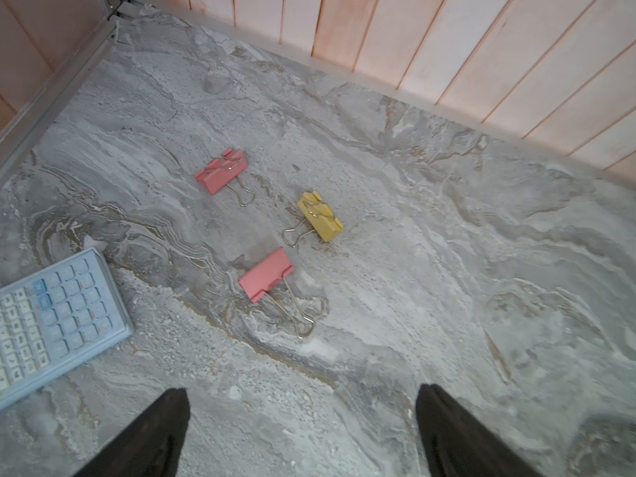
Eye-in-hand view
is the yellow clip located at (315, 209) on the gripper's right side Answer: yes
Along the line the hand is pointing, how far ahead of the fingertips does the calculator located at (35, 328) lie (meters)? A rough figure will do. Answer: 0.09 meters
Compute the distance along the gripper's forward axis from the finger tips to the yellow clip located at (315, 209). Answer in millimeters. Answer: 192 millimeters
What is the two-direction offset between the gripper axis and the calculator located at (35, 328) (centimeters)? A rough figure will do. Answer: 20 centimeters to the left / 6 centimeters down
